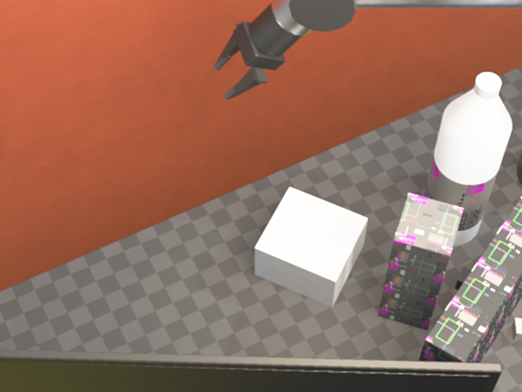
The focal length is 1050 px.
How much is the distance from pixel <262, 172> to the bottle seen at <470, 153>, in m? Round it. Digits only.
Answer: 0.9
What distance separates the bottle seen at <470, 153> from the camera, in m? Round it. Digits only.
Answer: 1.3
Estimate how far the box seen at <310, 246> lies from pixel <504, 253> in the physical scene. Give it in m. Round it. Digits only.
Answer: 0.3
Which of the box seen at <310, 246> and pixel <320, 86> is the camera farther from?
Answer: pixel <320, 86>
